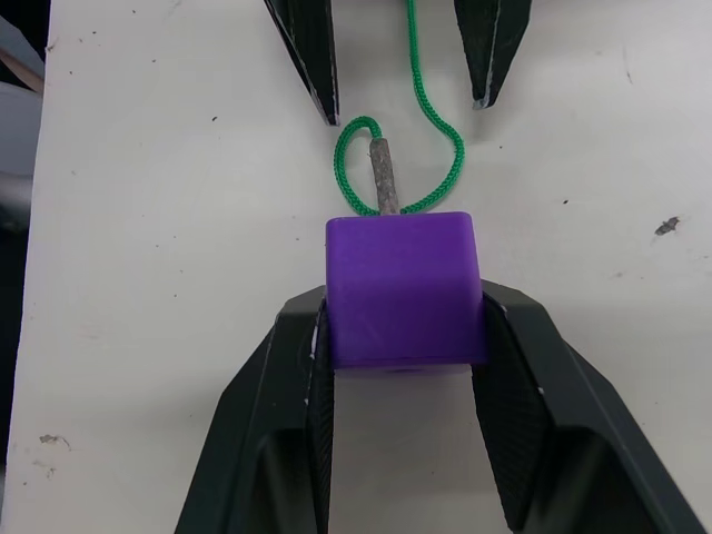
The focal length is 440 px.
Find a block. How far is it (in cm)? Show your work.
Pixel: (404, 290)
Edge pixels: (327, 294), (480, 287)
Apparent span = √((480 − 327)² + (294 − 287)²) = 153 px
Real span ≈ 2.8 cm
Depth = focal length × real span ÷ apparent span = 440 × 2.8 ÷ 153 = 8.1 cm
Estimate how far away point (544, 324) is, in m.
0.071
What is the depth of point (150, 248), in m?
0.114
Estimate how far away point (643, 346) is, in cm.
10.2
